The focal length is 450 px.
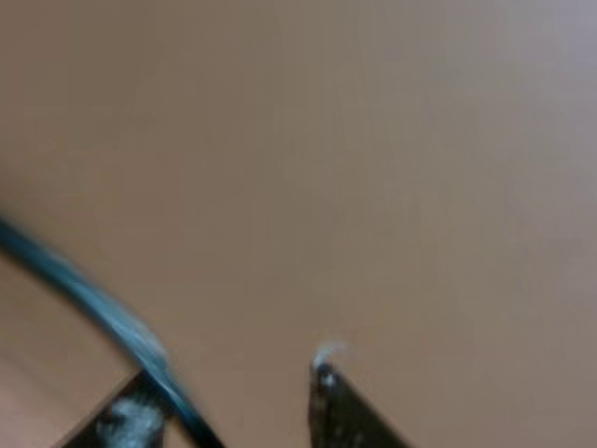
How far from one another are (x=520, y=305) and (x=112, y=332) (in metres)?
0.289

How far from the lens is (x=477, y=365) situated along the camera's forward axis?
1.088 ft

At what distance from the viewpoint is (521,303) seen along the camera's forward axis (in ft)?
1.052

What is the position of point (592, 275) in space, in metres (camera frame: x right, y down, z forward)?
(0.193, 0.034, 0.319)

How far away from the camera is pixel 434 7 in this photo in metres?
0.270

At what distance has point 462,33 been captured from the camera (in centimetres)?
27.7

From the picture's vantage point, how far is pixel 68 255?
0.294m

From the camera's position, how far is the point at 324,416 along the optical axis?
0.259 feet

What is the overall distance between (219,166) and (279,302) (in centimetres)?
10.1

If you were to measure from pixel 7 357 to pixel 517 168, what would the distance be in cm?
39.8

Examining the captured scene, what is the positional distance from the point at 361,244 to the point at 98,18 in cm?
21.2

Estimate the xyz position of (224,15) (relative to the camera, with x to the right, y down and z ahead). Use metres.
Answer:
(-0.043, -0.119, 0.252)

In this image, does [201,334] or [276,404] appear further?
[276,404]

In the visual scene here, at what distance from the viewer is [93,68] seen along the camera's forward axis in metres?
0.252

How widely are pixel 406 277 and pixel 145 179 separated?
0.183 meters

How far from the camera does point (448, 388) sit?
33.8cm

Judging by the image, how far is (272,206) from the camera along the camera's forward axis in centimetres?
28.9

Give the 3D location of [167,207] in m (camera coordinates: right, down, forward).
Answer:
(-0.085, -0.011, 0.283)

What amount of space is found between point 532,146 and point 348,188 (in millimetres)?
120

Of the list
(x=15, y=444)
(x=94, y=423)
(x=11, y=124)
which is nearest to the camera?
(x=94, y=423)

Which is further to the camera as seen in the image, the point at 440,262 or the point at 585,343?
the point at 585,343

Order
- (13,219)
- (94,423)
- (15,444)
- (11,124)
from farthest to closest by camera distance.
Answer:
(15,444) → (13,219) → (11,124) → (94,423)

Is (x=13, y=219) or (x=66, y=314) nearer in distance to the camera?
(x=13, y=219)
